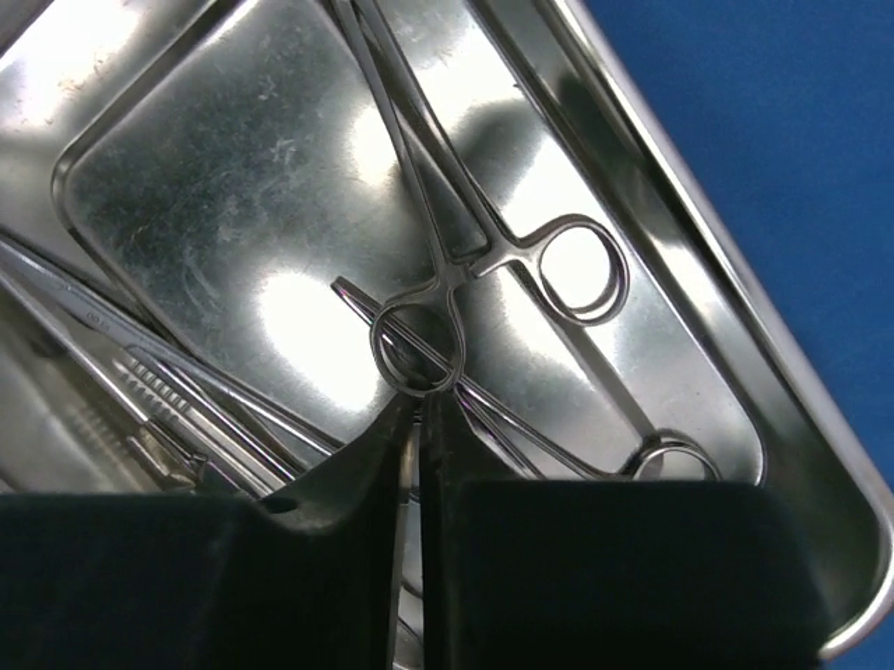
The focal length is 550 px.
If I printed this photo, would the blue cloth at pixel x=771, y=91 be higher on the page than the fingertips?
yes

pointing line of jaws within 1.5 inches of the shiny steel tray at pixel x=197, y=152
no

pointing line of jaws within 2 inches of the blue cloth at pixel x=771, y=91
no

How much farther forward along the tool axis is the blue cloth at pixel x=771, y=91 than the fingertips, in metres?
0.046 metres

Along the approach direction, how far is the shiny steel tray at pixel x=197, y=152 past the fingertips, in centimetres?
4.5 centimetres

